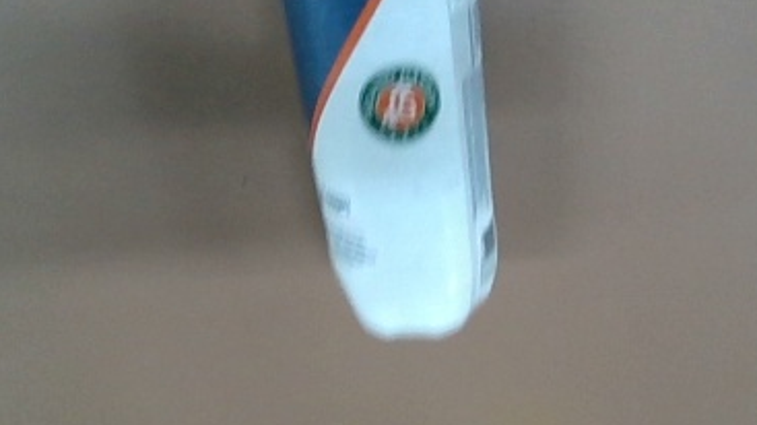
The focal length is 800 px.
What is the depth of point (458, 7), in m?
0.29
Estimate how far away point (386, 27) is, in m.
0.28
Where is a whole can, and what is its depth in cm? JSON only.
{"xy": [376, 62], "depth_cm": 28.3}
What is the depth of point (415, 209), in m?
0.31
